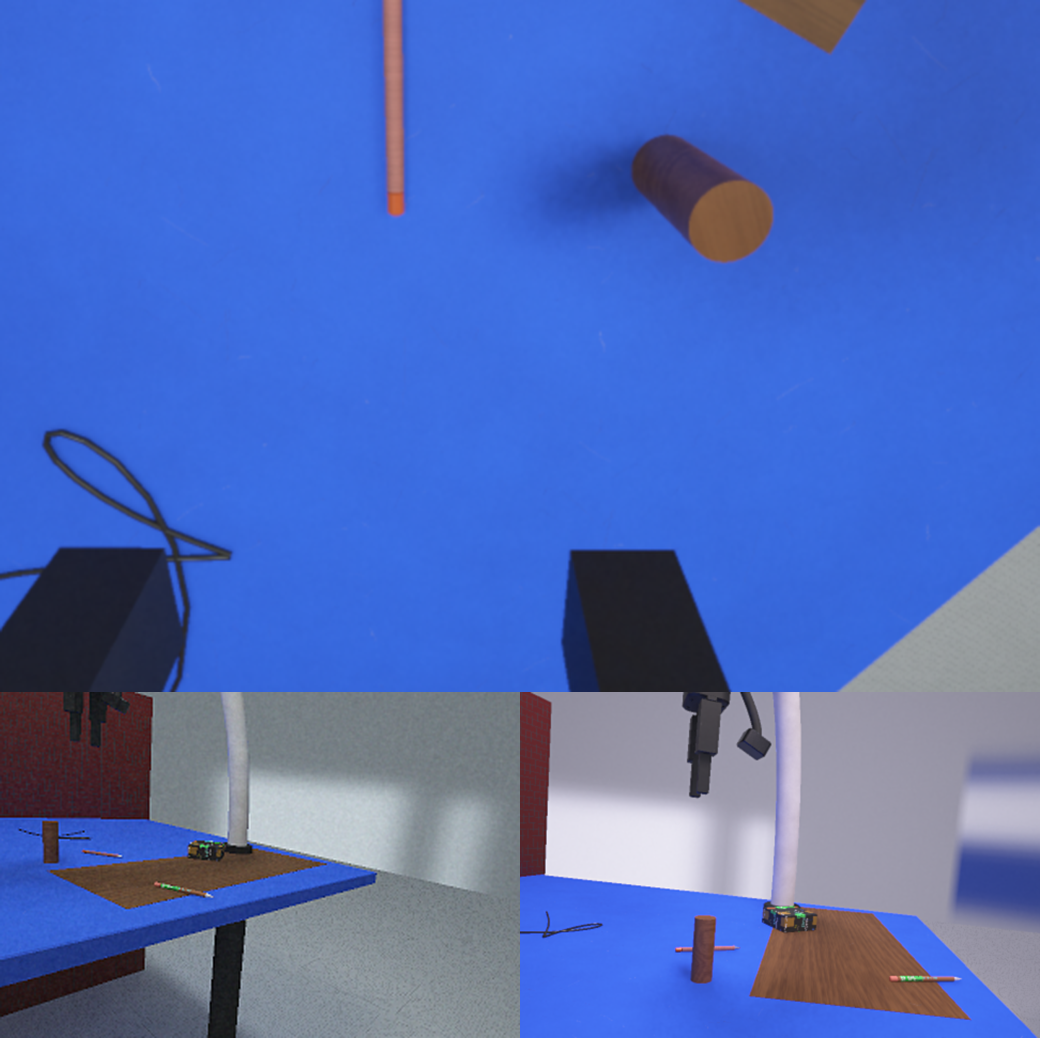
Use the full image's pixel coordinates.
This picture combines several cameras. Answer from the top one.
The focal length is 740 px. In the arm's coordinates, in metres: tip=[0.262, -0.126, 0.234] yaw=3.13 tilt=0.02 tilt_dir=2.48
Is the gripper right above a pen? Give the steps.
Pen: pixel (393, 80)
Going straight down, the gripper lands at: (419, 171)
Error right in the image: about -0.009 m
Error up in the image: about 0.036 m
Image right, in the arm's axes = (cos(yaw), sin(yaw)) = (cos(3.13), sin(3.13)) = (-1.000, 0.012)
Image up, in the arm's axes = (-sin(yaw), cos(yaw)) = (-0.012, -1.000)
Move = error right * image right + error up * image up = -0.009 * (-1.000, 0.012) + 0.036 * (-0.012, -1.000) = (0.009, -0.036) m
Goal = tip + move = (0.262, -0.126) + (0.009, -0.036) = (0.271, -0.162) m
Length of the move = sqrt(0.009^2 + (-0.036)^2) = 0.037 m
Lined up (within 0.02 m)? 0.037 >= 0.02, so no
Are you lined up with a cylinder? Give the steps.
Cylinder: pixel (701, 197)
Going straight down, the gripper lands at: (419, 171)
Error right in the image: about 0.089 m
Error up in the image: about 0.010 m (as if seen from straight overhead; perspective puts the point's pixel below the landing spot)
Image right, in the arm's axes = (cos(yaw), sin(yaw)) = (cos(3.13), sin(3.13)) = (-1.000, 0.012)
Image up, in the arm's axes = (-sin(yaw), cos(yaw)) = (-0.012, -1.000)
Move = error right * image right + error up * image up = 0.089 * (-1.000, 0.012) + 0.010 * (-0.012, -1.000) = (-0.089, -0.009) m
Goal = tip + move = (0.262, -0.126) + (-0.089, -0.009) = (0.173, -0.135) m
Length of the move = sqrt((-0.089)^2 + (-0.009)^2) = 0.089 m
Lined up (within 0.02 m)? 0.089 >= 0.02, so no
